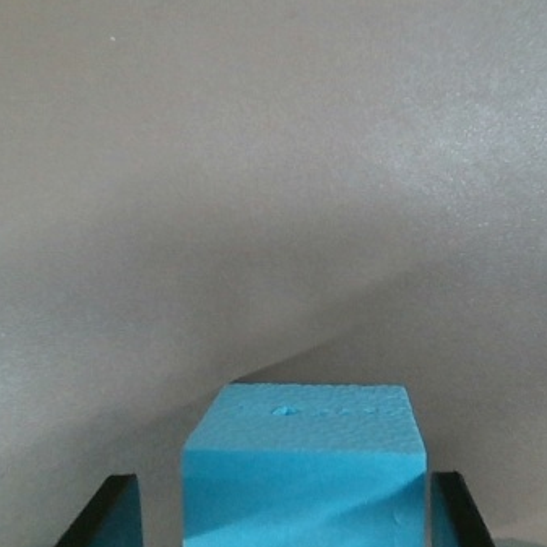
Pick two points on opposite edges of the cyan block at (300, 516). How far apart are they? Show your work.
True size ≈ 6.0 cm
Endpoints: (184, 516), (424, 516)
Apparent size = 424 − 184 = 240 px
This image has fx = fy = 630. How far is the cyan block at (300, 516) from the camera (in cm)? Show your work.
Depth = focal length × true size / apparent size = 630 × 6.0 / 240 = 15.8 cm
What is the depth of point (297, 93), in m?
0.202
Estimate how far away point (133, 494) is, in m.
0.152
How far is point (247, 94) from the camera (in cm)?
20.3
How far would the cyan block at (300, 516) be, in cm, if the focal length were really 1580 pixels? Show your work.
Depth = focal length × true size / apparent size = 1580 × 6.0 / 240 = 39.5 cm
